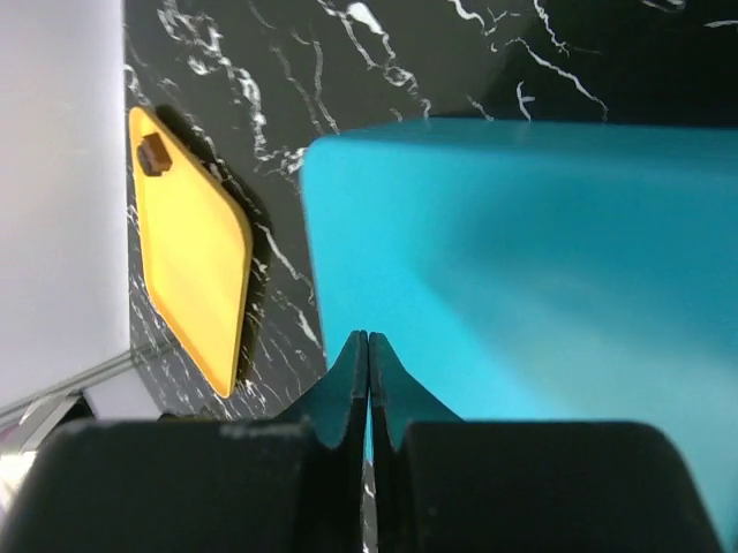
Of the two, pixel (708, 220) and pixel (210, 144), the farther is pixel (210, 144).
In this image, the depth of pixel (339, 62) is roughly 257 millimetres.
Between pixel (579, 77) and pixel (611, 204), the more distant from the lens is pixel (579, 77).
From the viewpoint of this photo, pixel (166, 463) is 31 millimetres away.
The z-distance from the camera to pixel (217, 114) is 371 millimetres.
